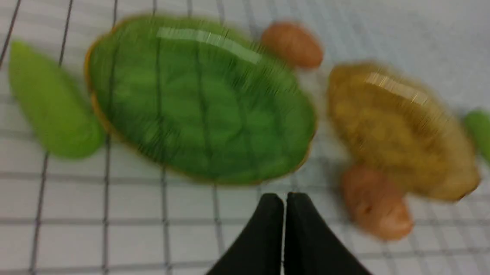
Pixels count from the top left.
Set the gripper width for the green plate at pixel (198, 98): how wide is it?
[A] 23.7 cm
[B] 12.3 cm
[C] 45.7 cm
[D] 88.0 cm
A
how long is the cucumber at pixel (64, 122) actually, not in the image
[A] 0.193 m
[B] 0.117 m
B
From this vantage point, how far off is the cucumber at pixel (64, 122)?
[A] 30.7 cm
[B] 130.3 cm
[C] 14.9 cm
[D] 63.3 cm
A
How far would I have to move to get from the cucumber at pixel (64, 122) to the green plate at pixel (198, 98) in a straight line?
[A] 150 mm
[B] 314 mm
A
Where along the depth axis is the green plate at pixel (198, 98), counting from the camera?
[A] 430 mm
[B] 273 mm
A
